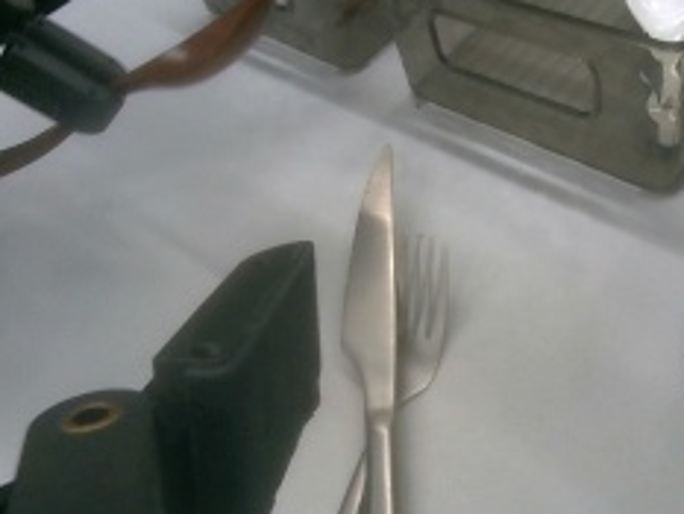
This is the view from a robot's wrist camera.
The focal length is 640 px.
**Question:** Please tell me the depth of the surface at <397, 277> as seen from the camera. Reply in plain English.
**Answer:** Somewhere near 26.6 cm.

**Question:** is the surface at <151, 142> closer than 20 cm to the camera
**Answer:** no

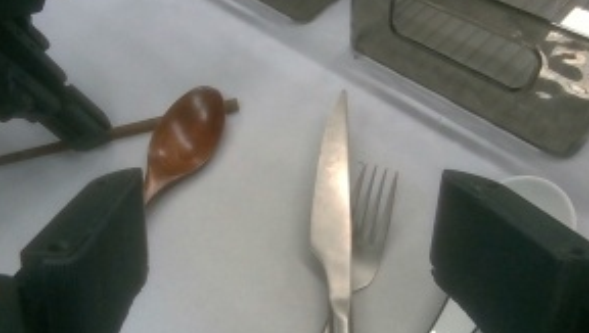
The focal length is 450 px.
**Question:** Please tell me the depth of the surface at <455, 117> as seen from the camera. Reply in plain English.
**Answer:** Somewhere near 27.5 cm.

**Question:** is the surface at <352, 284> closer than 50 cm to the camera
**Answer:** yes

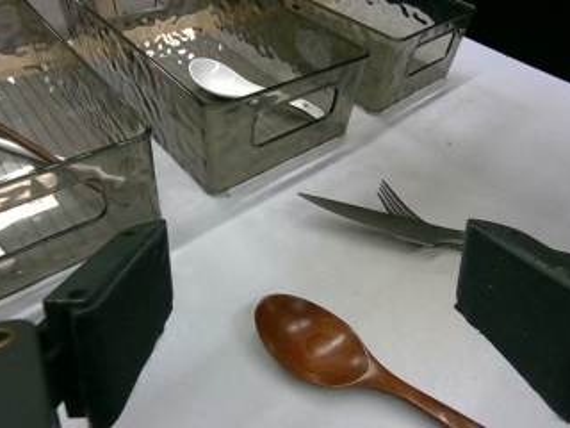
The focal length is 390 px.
**Question:** Please tell me the depth of the surface at <97, 263> as seen from the camera. Reply in plain English.
**Answer:** Somewhere near 7.6 cm.

**Question:** is the surface at <82, 216> closer than 10 cm to the camera
**Answer:** no

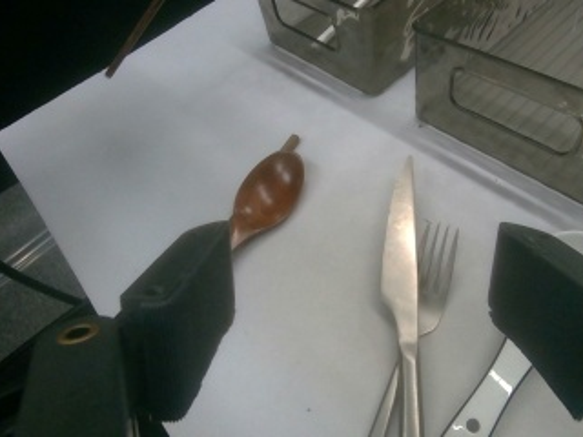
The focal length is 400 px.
**Question:** Please tell me the depth of the surface at <321, 330> as seen from the camera. Reply in plain English.
**Answer:** Somewhere near 23.1 cm.

**Question:** is the surface at <183, 210> closer than 20 cm to the camera
**Answer:** no

